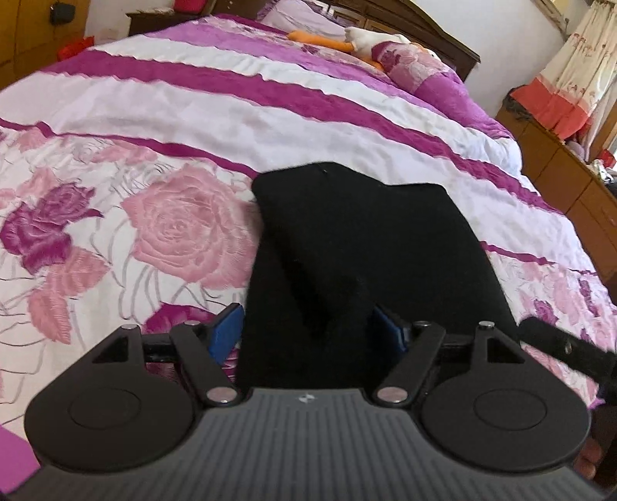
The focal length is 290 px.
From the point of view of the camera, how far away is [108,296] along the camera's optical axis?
0.446 ft

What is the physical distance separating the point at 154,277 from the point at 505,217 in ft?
1.753

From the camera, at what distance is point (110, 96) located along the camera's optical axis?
29.5 centimetres

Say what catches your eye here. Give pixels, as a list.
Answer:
- small black garment (370, 246)
- wooden dresser (558, 166)

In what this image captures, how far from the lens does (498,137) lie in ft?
2.739

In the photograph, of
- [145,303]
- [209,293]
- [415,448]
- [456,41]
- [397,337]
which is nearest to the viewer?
[415,448]

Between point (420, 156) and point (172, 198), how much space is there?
0.398m

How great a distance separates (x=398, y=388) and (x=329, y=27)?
182.2cm

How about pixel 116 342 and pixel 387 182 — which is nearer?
pixel 116 342

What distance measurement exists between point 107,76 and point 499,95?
2.709 m

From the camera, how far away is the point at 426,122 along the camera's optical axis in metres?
0.658

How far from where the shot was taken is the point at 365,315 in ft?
0.494

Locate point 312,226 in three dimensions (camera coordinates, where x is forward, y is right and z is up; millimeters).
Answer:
(198, 2, 12)

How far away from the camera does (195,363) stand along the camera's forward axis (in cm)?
7.2

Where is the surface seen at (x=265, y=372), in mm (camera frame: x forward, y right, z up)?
(137, -22, -66)

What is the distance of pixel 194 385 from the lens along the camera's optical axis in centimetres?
6.3

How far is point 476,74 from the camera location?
1.763 meters

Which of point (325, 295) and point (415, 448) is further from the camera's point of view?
point (325, 295)
